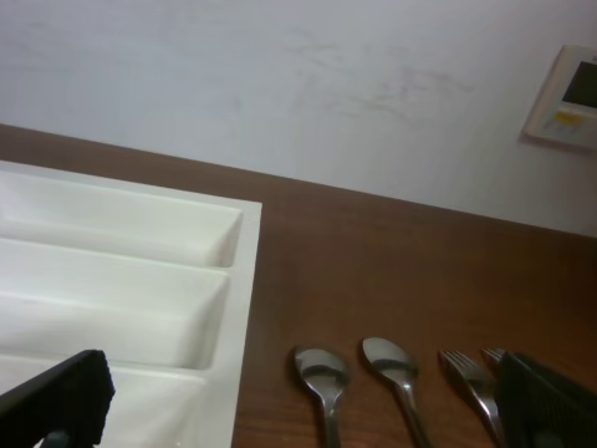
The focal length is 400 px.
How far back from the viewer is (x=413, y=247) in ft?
1.717

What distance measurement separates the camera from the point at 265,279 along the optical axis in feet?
1.318

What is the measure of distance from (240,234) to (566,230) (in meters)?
0.585

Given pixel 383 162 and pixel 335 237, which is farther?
pixel 383 162

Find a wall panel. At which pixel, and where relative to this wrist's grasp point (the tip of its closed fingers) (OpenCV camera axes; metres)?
(595, 90), offset (0.411, -0.220, 0.458)

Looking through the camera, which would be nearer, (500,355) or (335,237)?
(500,355)

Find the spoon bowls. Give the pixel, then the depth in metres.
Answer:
(321, 368), 0.310 metres

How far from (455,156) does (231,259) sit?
41.3 cm

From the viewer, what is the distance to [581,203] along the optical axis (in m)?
0.645

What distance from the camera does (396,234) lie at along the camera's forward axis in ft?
1.775

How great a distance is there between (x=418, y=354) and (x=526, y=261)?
11.52 inches

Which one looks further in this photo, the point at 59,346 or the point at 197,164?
the point at 197,164

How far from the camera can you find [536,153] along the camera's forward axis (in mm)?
606

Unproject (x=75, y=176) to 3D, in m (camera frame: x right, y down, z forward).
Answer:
(-0.221, -0.047, 0.396)

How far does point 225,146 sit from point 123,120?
15.2cm

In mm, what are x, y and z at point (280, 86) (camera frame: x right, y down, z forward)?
(-25, -192, 563)

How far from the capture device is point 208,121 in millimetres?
588

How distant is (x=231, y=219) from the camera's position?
406mm

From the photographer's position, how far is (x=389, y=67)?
0.549 metres
